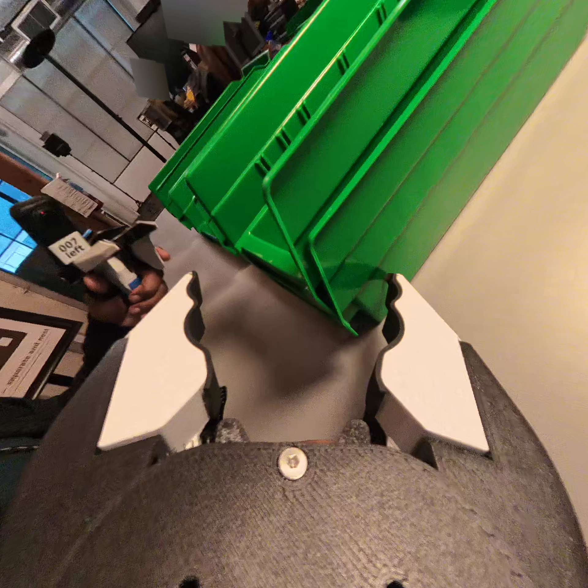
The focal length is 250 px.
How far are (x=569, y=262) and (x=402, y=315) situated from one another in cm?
10.5

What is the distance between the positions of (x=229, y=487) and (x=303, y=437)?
0.436 feet

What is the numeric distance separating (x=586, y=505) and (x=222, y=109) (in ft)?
1.662

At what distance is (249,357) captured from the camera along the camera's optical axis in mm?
231

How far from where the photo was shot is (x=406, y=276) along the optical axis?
0.531 ft

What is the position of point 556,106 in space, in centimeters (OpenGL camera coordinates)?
(18.2, 13.0, -17.1)

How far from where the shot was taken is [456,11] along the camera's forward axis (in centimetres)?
10.1

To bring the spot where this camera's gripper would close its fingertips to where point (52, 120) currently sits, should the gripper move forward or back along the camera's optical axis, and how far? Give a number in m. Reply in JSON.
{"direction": "forward", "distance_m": 4.810}

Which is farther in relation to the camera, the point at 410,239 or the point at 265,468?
the point at 410,239

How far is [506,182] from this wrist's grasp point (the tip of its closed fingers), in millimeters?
158

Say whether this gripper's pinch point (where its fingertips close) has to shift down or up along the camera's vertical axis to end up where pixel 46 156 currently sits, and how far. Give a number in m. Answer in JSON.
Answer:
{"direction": "up", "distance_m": 2.740}

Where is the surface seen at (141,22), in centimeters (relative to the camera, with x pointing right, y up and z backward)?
(-263.9, 470.3, -427.4)

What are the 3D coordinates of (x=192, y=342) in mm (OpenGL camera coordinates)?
(-35, -17, -85)

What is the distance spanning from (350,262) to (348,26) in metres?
0.169

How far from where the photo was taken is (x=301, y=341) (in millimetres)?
205

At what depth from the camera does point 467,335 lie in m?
0.138

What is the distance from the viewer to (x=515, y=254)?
14.3 cm

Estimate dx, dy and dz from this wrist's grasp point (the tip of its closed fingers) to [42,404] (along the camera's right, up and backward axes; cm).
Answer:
(-32.2, -15.7, -16.5)

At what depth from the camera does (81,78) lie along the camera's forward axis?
4.897 meters

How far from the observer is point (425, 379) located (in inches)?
2.89

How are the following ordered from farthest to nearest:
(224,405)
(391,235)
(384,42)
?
(224,405)
(391,235)
(384,42)

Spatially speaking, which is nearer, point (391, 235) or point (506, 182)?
point (391, 235)

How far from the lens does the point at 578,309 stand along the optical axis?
11.7 cm

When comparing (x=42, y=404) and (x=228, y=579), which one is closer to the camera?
(x=228, y=579)

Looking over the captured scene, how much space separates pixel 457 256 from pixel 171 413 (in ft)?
0.588

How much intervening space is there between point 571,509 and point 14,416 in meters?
0.451

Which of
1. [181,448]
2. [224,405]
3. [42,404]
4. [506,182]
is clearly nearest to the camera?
[181,448]
